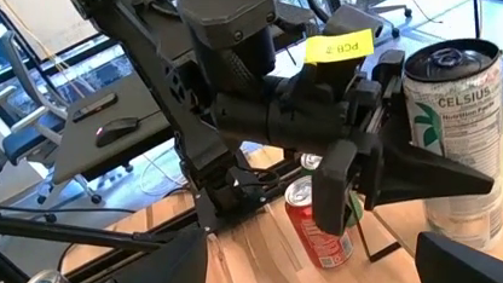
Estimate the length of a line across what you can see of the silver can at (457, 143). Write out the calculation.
True size ≈ 5.4 cm
Edge pixels: (416, 143), (502, 143)
Size in pixels = 502 - 416 = 86 px
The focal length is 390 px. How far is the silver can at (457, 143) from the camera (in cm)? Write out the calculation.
Distance from the camera = focal length * true size / size in pixels = 390 * 5.4 / 86 = 24.5 cm
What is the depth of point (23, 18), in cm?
263.7
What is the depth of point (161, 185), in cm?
259.0
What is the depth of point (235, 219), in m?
0.681
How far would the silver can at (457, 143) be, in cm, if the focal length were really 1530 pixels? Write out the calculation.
Distance from the camera = focal length * true size / size in pixels = 1530 * 5.4 / 86 = 96.1 cm
